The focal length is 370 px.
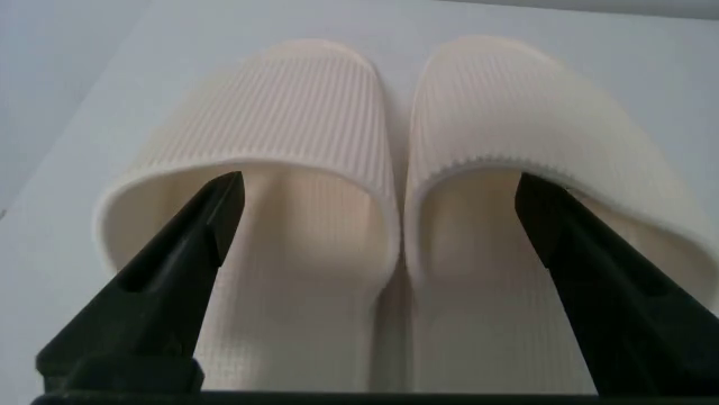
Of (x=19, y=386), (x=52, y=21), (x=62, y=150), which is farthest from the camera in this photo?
(x=52, y=21)

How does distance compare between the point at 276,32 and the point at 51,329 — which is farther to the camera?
the point at 276,32

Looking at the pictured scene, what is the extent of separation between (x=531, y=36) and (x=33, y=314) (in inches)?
11.97

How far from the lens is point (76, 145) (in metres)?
0.20

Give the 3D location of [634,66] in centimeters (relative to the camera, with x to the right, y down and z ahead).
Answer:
(16.9, -8.2, 22.3)

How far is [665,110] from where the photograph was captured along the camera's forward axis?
20.6 centimetres

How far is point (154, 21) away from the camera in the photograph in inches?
9.77

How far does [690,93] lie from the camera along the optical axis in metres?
0.21

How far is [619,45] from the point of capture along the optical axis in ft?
0.77

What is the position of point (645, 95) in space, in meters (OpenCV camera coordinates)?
(0.166, -0.061, 0.212)

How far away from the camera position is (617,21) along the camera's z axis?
24.3cm

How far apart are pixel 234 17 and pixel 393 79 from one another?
0.12m

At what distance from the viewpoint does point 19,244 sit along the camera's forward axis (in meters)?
0.17

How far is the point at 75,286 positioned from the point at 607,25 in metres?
0.34

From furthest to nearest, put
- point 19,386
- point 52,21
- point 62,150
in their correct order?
point 52,21 > point 62,150 > point 19,386

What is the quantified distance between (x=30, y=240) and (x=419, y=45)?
0.23 meters

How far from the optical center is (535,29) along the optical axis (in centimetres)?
24.2

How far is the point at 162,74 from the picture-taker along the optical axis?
222mm

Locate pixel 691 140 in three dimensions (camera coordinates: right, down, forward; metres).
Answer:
(0.178, -0.032, 0.195)

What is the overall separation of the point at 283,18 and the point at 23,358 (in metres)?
0.23

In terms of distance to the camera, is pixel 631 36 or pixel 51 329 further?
pixel 631 36

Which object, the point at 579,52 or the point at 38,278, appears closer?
the point at 38,278

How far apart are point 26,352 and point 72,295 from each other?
2.4cm
